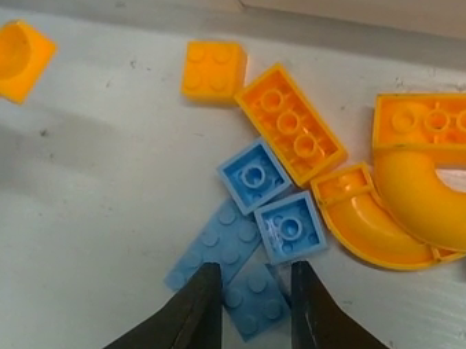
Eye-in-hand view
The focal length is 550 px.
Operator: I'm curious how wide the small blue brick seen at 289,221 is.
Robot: Edge to edge, the small blue brick seen at 289,221 spans 0.016 metres.
